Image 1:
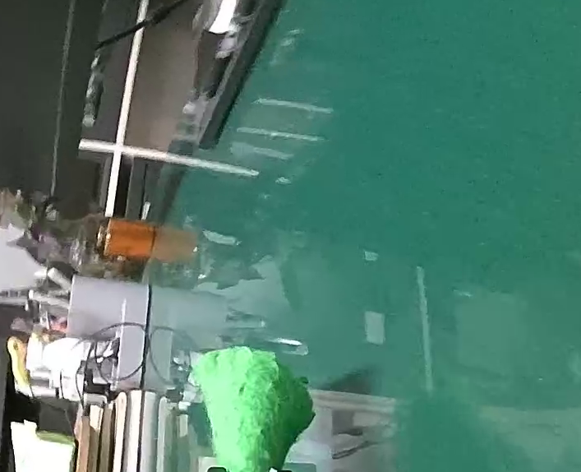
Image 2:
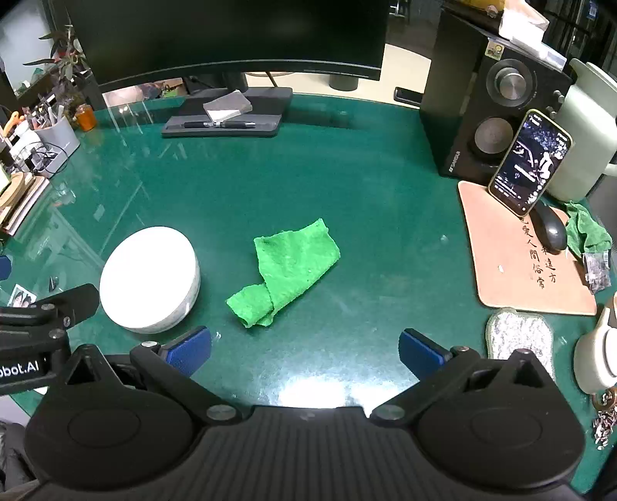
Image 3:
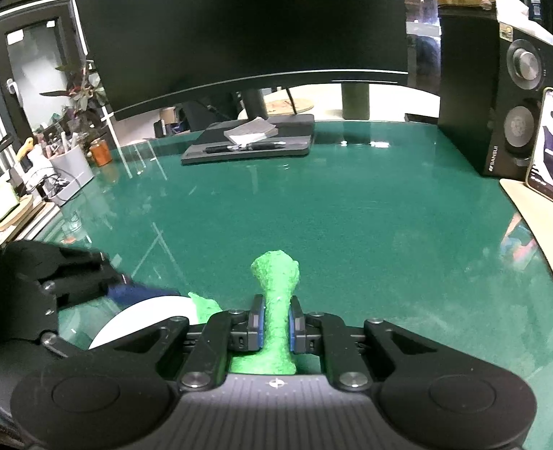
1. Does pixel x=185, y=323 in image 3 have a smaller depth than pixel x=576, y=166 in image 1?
Yep
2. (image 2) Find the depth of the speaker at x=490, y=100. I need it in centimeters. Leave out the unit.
26.5
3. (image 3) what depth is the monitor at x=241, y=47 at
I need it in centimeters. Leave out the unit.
33.2
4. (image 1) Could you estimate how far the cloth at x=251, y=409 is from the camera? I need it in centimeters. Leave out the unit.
14.4
